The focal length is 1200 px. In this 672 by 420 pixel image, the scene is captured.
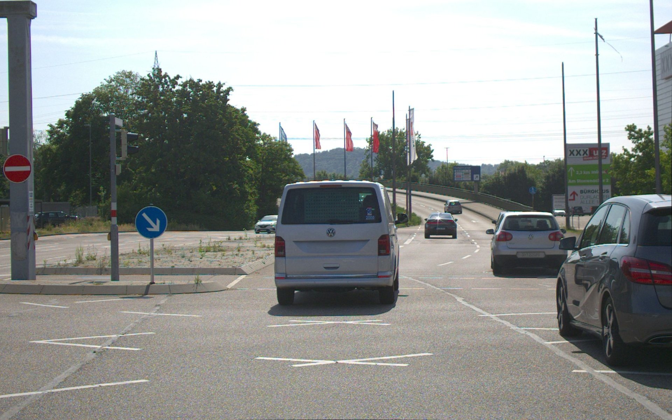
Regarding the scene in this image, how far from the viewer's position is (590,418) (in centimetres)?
821

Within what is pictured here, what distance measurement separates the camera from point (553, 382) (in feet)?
32.1

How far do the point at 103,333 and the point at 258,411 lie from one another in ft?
19.8

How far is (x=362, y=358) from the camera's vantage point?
11607mm

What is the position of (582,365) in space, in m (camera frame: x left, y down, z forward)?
(-2.25, 1.44, 10.88)

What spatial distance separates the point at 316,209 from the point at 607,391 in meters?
8.77

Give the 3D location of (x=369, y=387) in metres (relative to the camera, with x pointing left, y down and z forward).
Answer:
(-0.28, 1.45, 9.60)

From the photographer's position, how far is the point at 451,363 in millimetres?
11196

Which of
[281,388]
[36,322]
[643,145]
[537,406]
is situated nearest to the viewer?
[537,406]

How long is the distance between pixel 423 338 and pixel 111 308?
652 centimetres

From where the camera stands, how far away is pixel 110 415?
8.52 meters

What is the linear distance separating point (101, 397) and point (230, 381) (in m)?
1.20

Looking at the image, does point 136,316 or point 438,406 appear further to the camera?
point 136,316

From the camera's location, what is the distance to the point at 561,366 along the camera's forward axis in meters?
10.7

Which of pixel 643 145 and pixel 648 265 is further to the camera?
pixel 643 145

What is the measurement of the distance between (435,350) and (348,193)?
5.71 meters

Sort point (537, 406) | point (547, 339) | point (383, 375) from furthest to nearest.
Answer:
point (547, 339) → point (383, 375) → point (537, 406)

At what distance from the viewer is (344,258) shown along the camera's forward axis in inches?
691

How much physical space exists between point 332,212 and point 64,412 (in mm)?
9226

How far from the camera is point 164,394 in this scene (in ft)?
31.5

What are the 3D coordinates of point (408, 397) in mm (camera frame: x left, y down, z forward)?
(-569, 1457, 9174)

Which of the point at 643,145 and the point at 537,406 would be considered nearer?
the point at 537,406

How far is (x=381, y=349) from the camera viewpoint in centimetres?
1248
